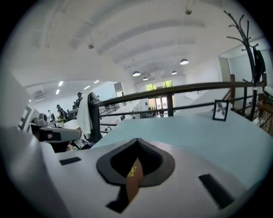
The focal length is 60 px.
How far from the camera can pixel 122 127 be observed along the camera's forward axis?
581mm

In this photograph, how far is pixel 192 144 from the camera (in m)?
0.229

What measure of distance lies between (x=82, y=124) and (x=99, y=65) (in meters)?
3.660

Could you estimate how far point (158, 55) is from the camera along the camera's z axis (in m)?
3.761

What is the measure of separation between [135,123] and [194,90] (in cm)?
69.3

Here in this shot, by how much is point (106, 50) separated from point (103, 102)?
3747 mm

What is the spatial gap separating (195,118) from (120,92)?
555.6 centimetres

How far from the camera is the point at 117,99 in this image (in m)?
0.827

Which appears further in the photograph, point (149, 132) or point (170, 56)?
point (170, 56)

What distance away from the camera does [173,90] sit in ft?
1.925

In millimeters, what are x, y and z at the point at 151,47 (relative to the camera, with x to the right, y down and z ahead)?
(795, -3485, 2945)

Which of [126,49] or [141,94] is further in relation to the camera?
[126,49]

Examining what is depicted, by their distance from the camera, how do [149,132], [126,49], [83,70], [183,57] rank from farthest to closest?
[183,57] → [126,49] → [83,70] → [149,132]

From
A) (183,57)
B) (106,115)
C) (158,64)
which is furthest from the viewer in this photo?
(158,64)

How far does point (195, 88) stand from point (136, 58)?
4802 mm

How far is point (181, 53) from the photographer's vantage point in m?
3.177

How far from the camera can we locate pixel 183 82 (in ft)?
17.395

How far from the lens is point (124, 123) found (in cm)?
67.9

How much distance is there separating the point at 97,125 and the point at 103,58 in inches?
165.83

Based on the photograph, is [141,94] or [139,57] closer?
[141,94]

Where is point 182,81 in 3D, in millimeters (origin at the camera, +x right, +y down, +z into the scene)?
(4425, -2416, 5330)

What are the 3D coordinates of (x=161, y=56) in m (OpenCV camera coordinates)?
(1.740, -3.618, 3.773)

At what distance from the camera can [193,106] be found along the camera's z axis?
588 mm
